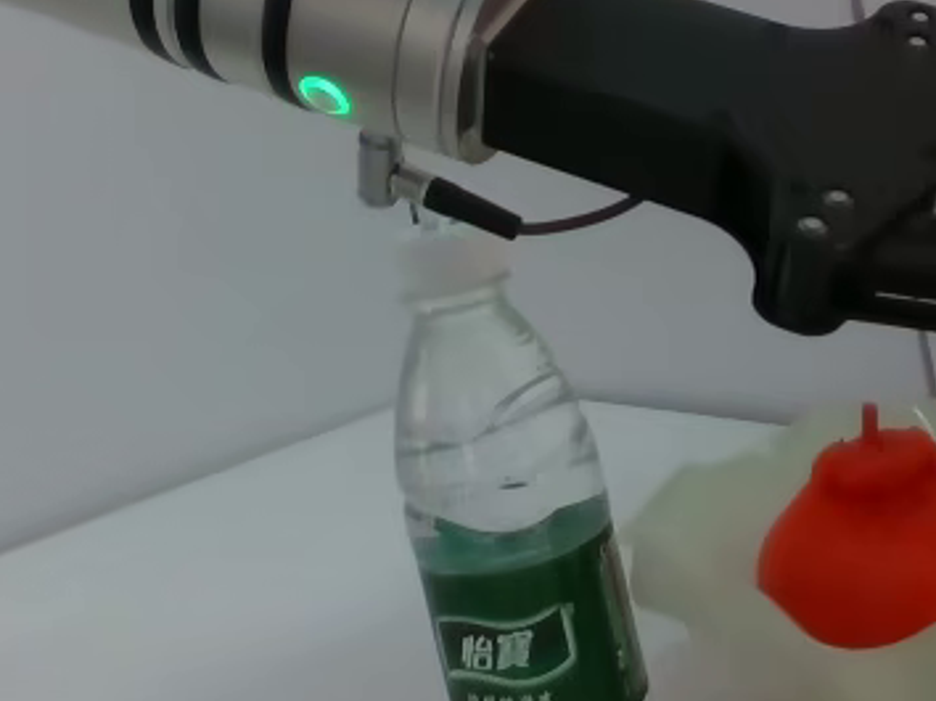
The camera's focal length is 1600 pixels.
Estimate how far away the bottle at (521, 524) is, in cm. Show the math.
Real size ≈ 5.6 cm
Endpoints: (417, 547), (606, 506)
Size in pixels = √((606 − 417)² + (547 − 506)²) = 193 px
Distance = focal length × real size / size in pixels = 1600 × 5.6 / 193 = 46.4 cm
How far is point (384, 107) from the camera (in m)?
0.382
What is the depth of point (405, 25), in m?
0.370
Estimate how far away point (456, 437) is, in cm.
45.3
